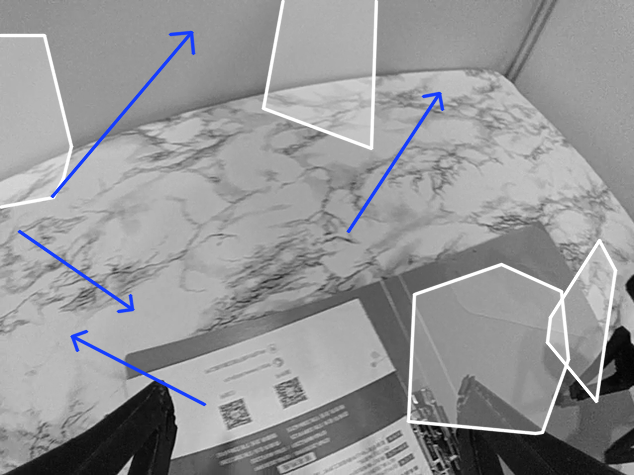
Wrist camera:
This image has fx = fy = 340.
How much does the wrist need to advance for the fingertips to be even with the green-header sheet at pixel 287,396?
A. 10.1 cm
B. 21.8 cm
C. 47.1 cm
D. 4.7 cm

A

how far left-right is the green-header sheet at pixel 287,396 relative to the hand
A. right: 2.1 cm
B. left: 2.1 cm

B

